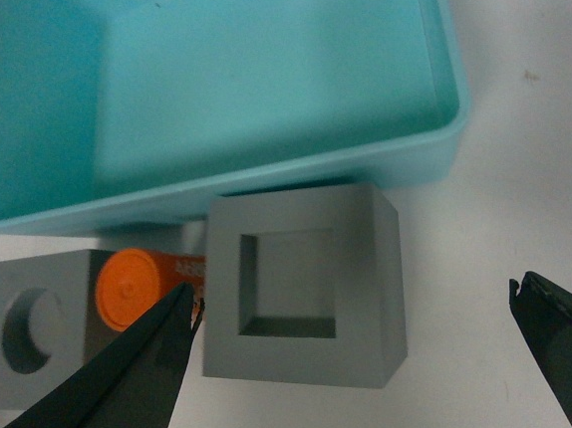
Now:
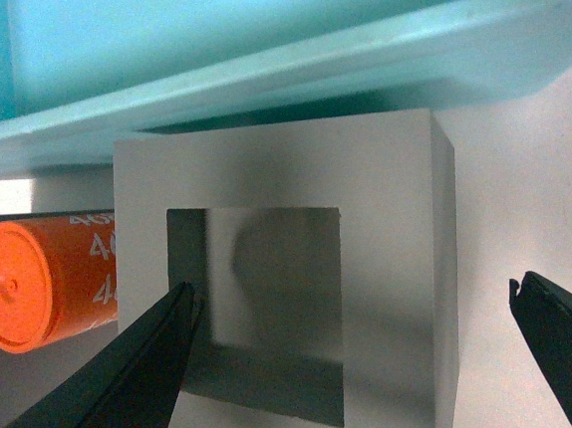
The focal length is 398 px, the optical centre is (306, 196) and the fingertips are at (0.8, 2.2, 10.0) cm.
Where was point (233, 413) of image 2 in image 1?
[274, 345]
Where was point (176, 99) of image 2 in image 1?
[256, 177]
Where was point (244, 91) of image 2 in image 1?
[289, 173]
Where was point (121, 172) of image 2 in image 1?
[214, 215]
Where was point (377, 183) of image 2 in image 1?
[347, 215]
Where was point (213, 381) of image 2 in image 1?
[259, 331]
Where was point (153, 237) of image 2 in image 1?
[231, 250]
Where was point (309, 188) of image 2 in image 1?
[315, 220]
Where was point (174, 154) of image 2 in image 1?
[245, 205]
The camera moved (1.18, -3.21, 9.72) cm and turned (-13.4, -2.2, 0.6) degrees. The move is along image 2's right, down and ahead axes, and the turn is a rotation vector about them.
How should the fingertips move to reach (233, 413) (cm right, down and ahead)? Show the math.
Match in image 1: (274, 345)
Lens distortion: small
Without the rotation = (274, 345) rotated by (13.4, 2.2, -0.6) degrees = (292, 246)
Disparity in y = 246 - 413 = -167 px
Pixels from centre = 246 - 196 = 50 px
Depth = (focal length * move down - pixels from centre * move ahead) / disparity = (398 * (-3.21) - 50 * 9.72) / (-167) = (-1277.58 - 486) / (-167) = -1763.58 / (-167) = 10.6 cm
Right of the camera = (x - centre x) * depth / focal length = (233 - 306) * 10.6 / 398 = -1.9 cm
Down from the camera = (y - centre y) * depth / focal length = (413 - 196) * 10.6 / 398 = 5.8 cm
Offset = (right, down, depth) - fingertips = (-1.9, 5.8, 10.6) - (0.8, 2.2, 10.0) = (-2.7, 3.6, 0.6) cm
Between the fingers? no
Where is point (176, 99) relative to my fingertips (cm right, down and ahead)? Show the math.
Match in image 1: (256, 177)
Lens distortion: small
Without the rotation = (256, 177) rotated by (13.4, 2.2, -0.6) degrees = (269, 82)
Disparity in x = 269 - 176 = 93 px
Pixels from centre = 269 - 306 = -37 px
Depth = (focal length * move right - pixels from centre * move ahead) / disparity = (398 * 1.18 - (-37) * 9.72) / 93 = (469.64 - (-359.64)) / 93 = 829.28 / 93 = 8.9 cm
Right of the camera = (x - centre x) * depth / focal length = (176 - 306) * 8.9 / 398 = -2.9 cm
Down from the camera = (y - centre y) * depth / focal length = (99 - 196) * 8.9 / 398 = -2.2 cm
Offset = (right, down, depth) - fingertips = (-2.9, -2.2, 8.9) - (0.8, 2.2, 10.0) = (-3.7, -4.4, -1.1) cm
Between the fingers? no
